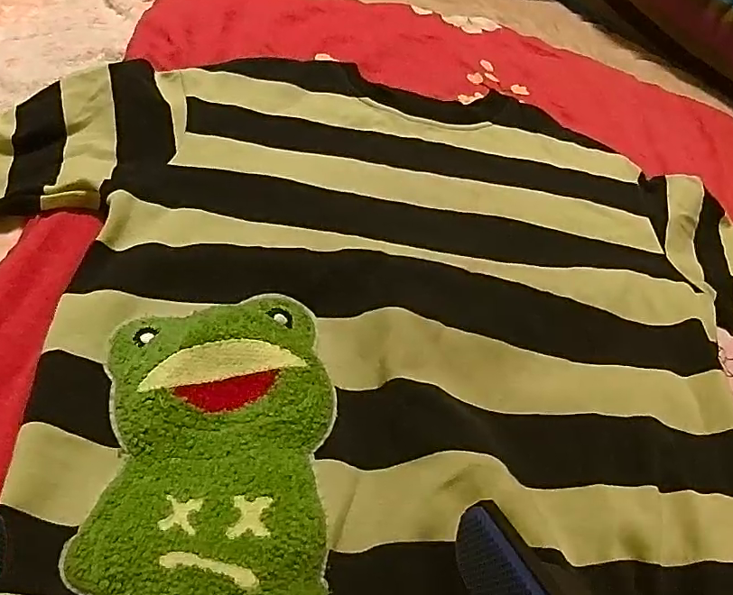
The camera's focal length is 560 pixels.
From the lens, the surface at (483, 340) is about 304 millimeters away.
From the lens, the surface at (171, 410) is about 229 millimeters away.
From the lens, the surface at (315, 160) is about 393 millimeters away.
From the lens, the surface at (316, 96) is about 446 millimeters away.
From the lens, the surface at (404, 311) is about 293 millimeters away.
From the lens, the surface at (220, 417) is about 239 millimeters away.
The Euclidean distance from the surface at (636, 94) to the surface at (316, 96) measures 441 millimeters.
